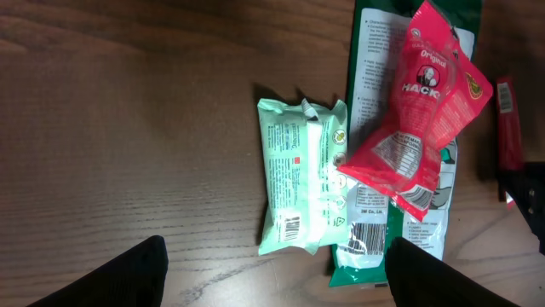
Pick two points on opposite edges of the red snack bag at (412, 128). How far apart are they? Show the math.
True size: about 14.5 cm
Edges: (378, 191), (458, 44)
Size in the image = sqrt((458 - 378)^2 + (191 - 44)^2) = 167 px
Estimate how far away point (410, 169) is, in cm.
21.2
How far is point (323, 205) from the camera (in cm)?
23.7
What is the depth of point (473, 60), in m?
0.297
